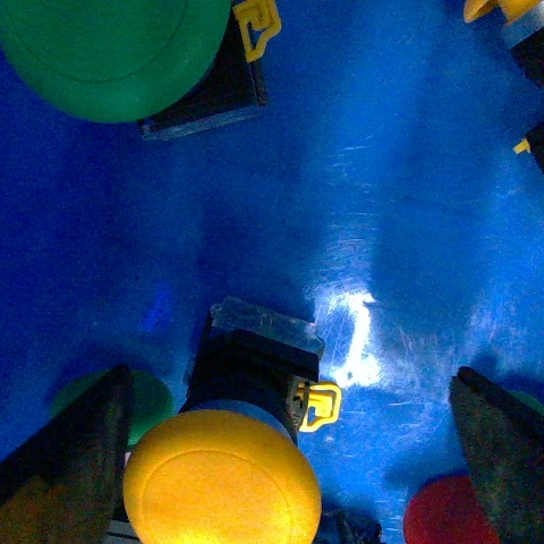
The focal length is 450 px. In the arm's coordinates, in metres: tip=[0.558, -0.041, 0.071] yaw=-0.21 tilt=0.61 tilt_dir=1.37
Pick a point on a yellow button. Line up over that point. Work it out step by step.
Yellow button: at (222, 481)
Going straight down, the gripper lands at: (280, 366)
Error right in the picture ≈ -0.012 m
Error up in the picture ≈ -0.016 m
Picture right, in the arm's axes = (cos(yaw), sin(yaw)) = (cos(-0.21), sin(-0.21)) = (0.978, -0.208)
Picture up, in the arm's axes = (-sin(yaw), cos(yaw)) = (0.208, 0.978)
Move = error right * picture right + error up * picture up = -0.012 * (0.978, -0.208) + (-0.016) * (0.208, 0.978) = (-0.015, -0.013) m
Goal = tip + move = (0.558, -0.041) + (-0.015, -0.013) = (0.543, -0.054) m
Distance to move = sqrt((-0.015)^2 + (-0.013)^2) = 0.01985 m
Lined up to begin with (within 0.02 m)? 0.01985 < 0.02, so yes
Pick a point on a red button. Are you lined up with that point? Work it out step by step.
Red button: at (444, 516)
Going straight down, the gripper lands at: (280, 366)
Error right in the picture ≈ 0.057 m
Error up in the picture ≈ -0.050 m
Picture right, in the arm's axes = (cos(yaw), sin(yaw)) = (cos(-0.21), sin(-0.21)) = (0.978, -0.208)
Picture up, in the arm's axes = (-sin(yaw), cos(yaw)) = (0.208, 0.978)
Move = error right * picture right + error up * picture up = 0.057 * (0.978, -0.208) + (-0.050) * (0.208, 0.978) = (0.045, -0.061) m
Goal = tip + move = (0.558, -0.041) + (0.045, -0.061) = (0.603, -0.102) m
Distance to move = sqrt(0.045^2 + (-0.061)^2) = 0.076 m
Lined up (within 0.02 m)? 0.076 >= 0.02, so no
